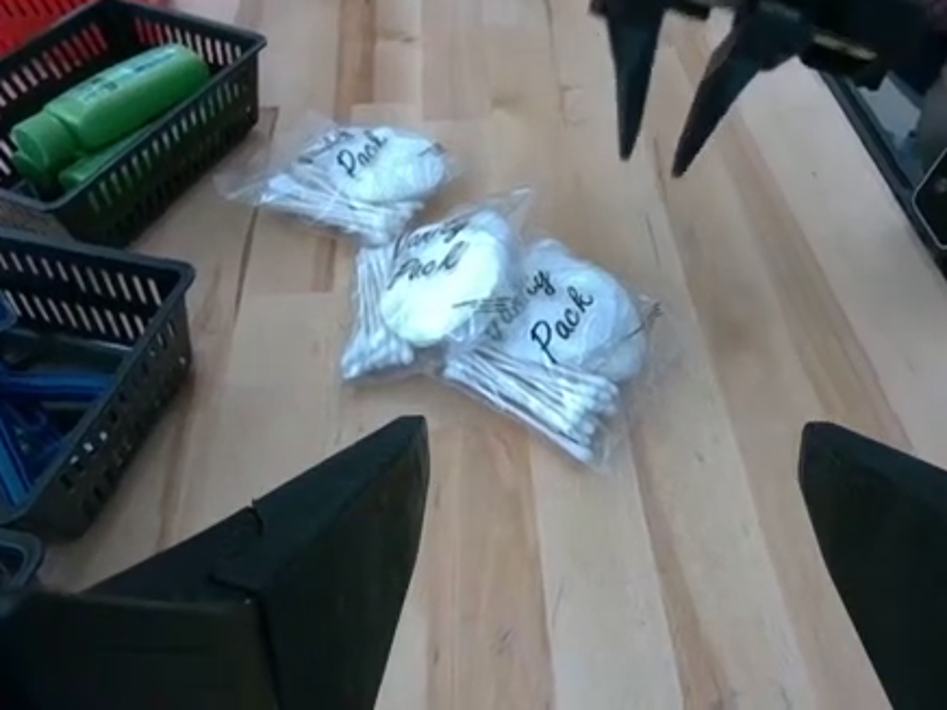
Lateral shift needed to align the end effector with the packs located at (x=472, y=309)? No need to be exact. Use a full sentence. To be in line with the packs located at (x=472, y=309), the fingertips should slide 44 mm to the left.
Lateral shift needed to align the end effector with the green packet located at (x=109, y=107)? No need to be exact. Use a full sentence. To be in line with the green packet located at (x=109, y=107), the fingertips should slide 232 mm to the left.
Approach-axis distance from fingertips to the green packet located at (x=109, y=107), please. No need to be exact. Use a full sentence. Ignoring sideways offset, the green packet located at (x=109, y=107) is ahead of the fingertips along the tool axis by 265 mm.
